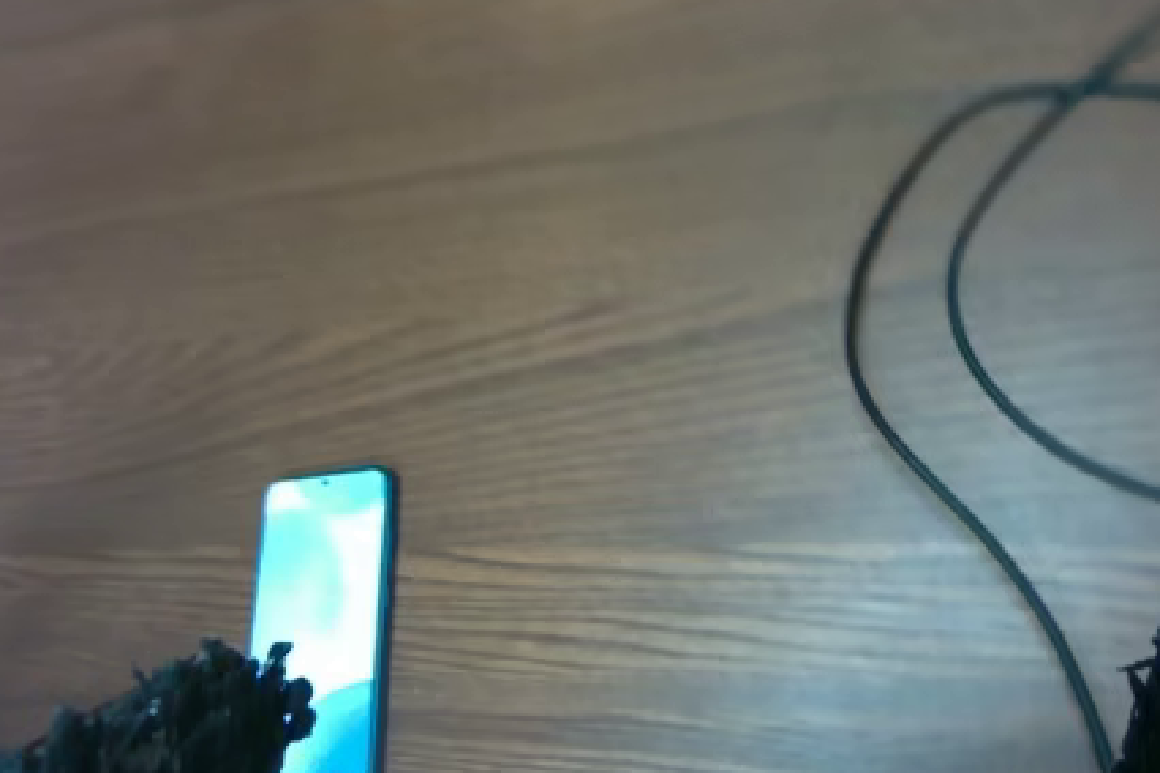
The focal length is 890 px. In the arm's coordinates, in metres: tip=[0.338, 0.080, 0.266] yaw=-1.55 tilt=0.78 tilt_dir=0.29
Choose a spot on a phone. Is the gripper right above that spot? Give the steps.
Phone: at (322, 586)
Going straight down, the gripper lands at: (895, 671)
Error right in the image ≈ -0.268 m
Error up in the image ≈ 0.037 m
Image right, in the arm's axes = (cos(yaw), sin(yaw)) = (cos(-1.55), sin(-1.55)) = (0.021, -1.000)
Image up, in the arm's axes = (-sin(yaw), cos(yaw)) = (1.000, 0.021)
Move = error right * image right + error up * image up = -0.268 * (0.021, -1.000) + 0.037 * (1.000, 0.021) = (0.031, 0.269) m
Goal = tip + move = (0.338, 0.080) + (0.031, 0.269) = (0.369, 0.349) m
Length of the move = sqrt(0.031^2 + 0.269^2) = 0.271 m
Lined up (within 0.02 m)? 0.271 >= 0.02, so no
